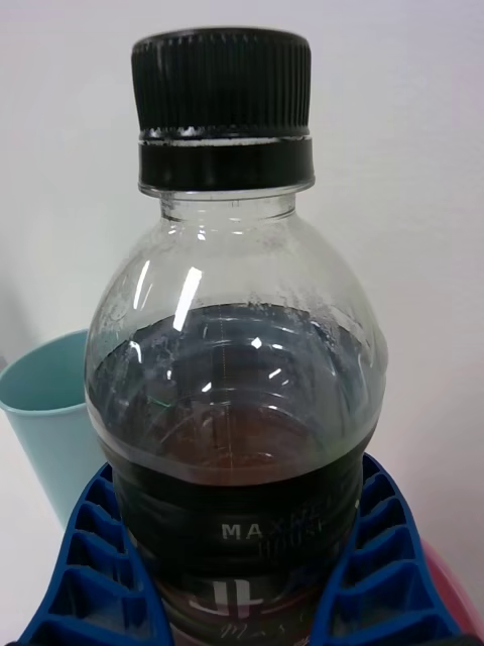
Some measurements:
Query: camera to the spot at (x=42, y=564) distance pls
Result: 44.5 cm
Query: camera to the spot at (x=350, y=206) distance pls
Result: 33.2 cm
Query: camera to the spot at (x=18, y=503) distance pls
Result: 52.9 cm
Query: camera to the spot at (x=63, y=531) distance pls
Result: 48.0 cm
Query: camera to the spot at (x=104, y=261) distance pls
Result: 53.3 cm
